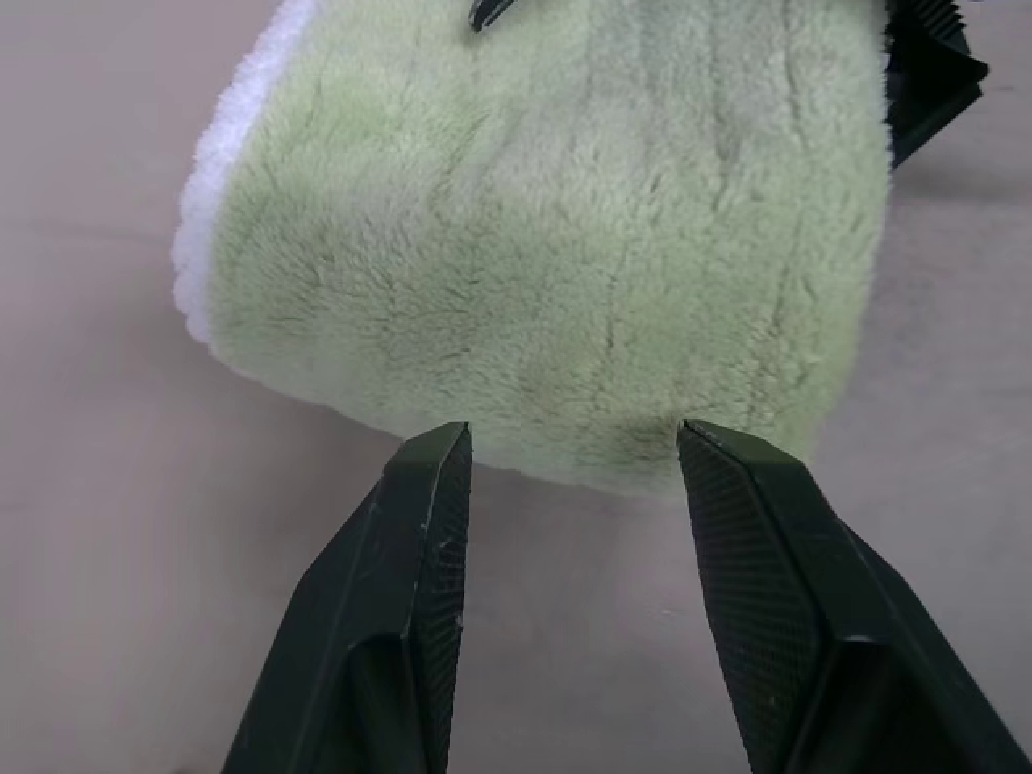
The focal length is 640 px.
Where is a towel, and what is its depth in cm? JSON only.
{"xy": [574, 229], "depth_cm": 10.5}
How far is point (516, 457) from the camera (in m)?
0.115
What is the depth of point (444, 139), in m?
0.121
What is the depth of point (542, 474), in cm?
11.0
